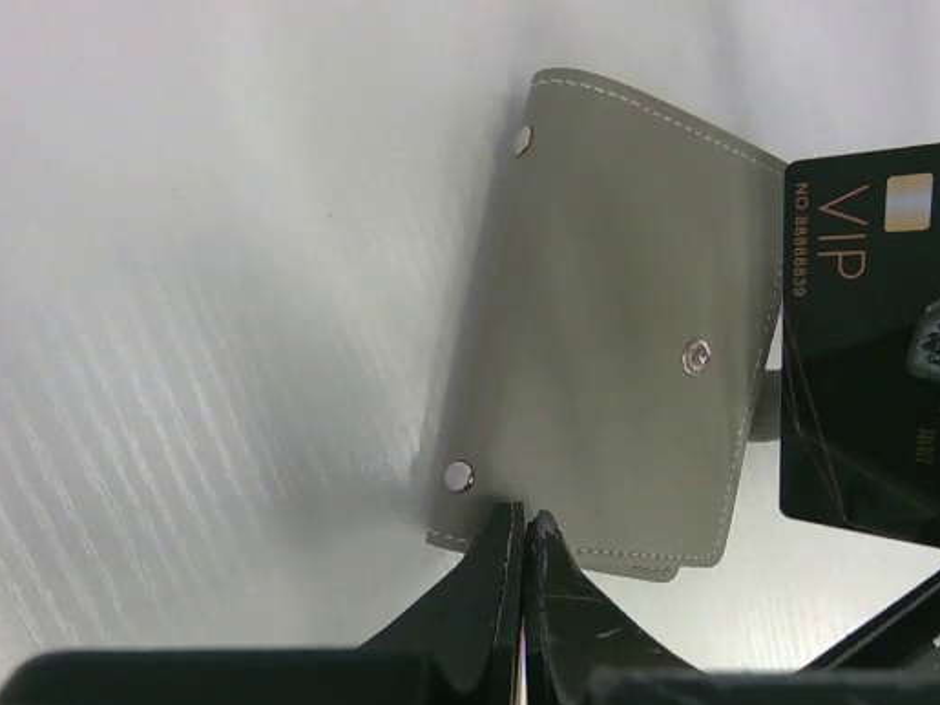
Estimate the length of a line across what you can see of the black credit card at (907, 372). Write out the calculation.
True size ≈ 8.3 cm
Opposite edges: (887, 535), (937, 144)
Size in pixels = √((937 - 887)² + (535 - 144)²) = 394 px
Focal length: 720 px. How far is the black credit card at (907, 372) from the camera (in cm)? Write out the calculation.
Depth = focal length · true size / size in pixels = 720 · 8.3 / 394 = 15.2 cm
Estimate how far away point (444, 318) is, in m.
0.157
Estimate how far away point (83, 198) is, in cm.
12.4
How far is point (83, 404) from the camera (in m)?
0.127
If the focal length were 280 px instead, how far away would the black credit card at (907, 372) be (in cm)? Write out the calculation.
Depth = focal length · true size / size in pixels = 280 · 8.3 / 394 = 5.9 cm
